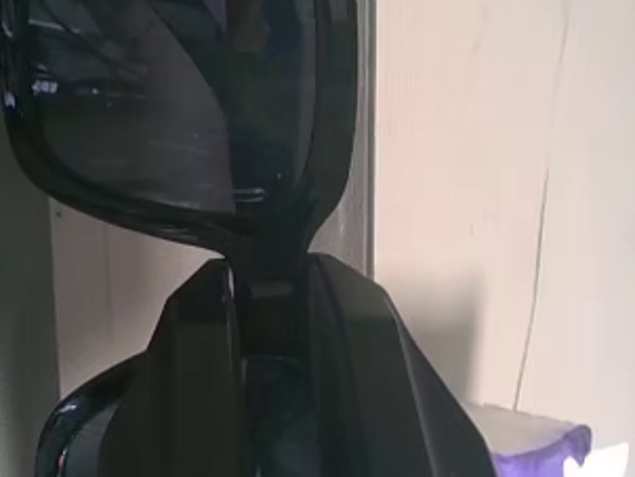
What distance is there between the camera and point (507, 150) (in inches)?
13.91

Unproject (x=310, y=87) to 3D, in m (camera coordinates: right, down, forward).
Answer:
(-0.001, -0.022, 0.124)

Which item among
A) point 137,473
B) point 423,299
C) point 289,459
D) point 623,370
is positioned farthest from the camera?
point 623,370

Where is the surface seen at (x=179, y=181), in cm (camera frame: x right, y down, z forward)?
(-2.1, -0.9, 12.6)

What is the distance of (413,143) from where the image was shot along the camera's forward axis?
0.948 ft

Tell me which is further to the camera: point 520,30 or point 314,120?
point 520,30

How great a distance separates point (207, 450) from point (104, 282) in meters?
0.090

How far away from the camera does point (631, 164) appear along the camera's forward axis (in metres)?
0.491

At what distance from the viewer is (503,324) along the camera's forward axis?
36.5 centimetres

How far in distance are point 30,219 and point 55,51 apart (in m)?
0.032

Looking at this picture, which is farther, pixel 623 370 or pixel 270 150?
pixel 623 370

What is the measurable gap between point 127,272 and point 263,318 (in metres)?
0.061

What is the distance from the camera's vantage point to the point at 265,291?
0.125 meters

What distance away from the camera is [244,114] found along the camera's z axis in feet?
0.410

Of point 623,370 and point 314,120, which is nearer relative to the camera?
point 314,120

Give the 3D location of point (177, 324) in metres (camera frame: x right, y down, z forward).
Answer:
(-0.019, 0.012, 0.113)

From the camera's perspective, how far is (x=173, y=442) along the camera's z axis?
92mm

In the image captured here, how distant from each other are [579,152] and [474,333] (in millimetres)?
129

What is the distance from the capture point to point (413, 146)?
11.38 inches

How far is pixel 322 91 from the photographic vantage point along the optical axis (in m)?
0.124

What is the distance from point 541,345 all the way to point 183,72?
312 millimetres

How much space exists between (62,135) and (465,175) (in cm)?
21.9

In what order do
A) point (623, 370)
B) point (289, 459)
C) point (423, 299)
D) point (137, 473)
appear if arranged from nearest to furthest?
1. point (137, 473)
2. point (289, 459)
3. point (423, 299)
4. point (623, 370)
